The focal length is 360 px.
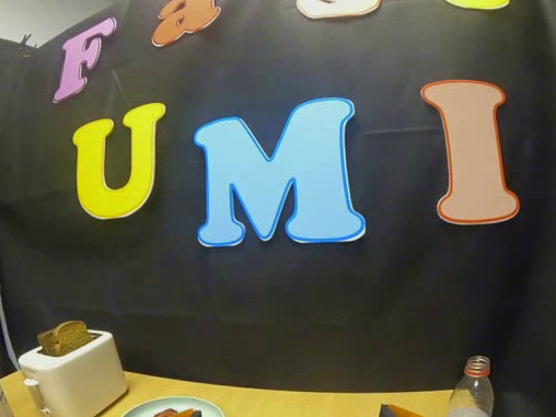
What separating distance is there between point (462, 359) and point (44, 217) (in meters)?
1.141

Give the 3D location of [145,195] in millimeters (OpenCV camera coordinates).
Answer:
(-302, -42, 764)

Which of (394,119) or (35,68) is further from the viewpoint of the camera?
(35,68)

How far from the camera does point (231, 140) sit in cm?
69.9

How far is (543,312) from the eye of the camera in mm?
487

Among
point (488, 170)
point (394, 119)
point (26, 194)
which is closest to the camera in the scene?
point (488, 170)

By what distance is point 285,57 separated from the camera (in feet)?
2.237

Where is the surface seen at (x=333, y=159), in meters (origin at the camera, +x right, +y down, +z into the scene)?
(0.098, -0.102, 0.622)

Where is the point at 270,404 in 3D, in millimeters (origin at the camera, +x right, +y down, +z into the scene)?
(-15, 433, 590)

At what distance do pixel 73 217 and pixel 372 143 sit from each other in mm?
763

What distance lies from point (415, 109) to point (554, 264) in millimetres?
404

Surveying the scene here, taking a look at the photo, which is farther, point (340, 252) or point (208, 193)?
point (208, 193)

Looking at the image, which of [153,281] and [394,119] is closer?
[394,119]

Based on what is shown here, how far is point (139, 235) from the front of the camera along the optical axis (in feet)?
2.503

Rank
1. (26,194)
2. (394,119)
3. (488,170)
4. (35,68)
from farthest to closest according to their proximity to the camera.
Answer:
(35,68) → (26,194) → (394,119) → (488,170)

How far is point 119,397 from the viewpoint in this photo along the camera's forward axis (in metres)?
0.609

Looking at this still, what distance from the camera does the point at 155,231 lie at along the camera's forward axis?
2.457 ft

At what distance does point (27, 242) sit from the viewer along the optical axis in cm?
89.5

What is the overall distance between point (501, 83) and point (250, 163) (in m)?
0.524

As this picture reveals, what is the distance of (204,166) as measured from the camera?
72.2cm

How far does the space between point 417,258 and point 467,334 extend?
19.7 cm

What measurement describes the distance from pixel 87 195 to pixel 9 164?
1.610 ft

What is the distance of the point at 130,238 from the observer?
0.770 metres
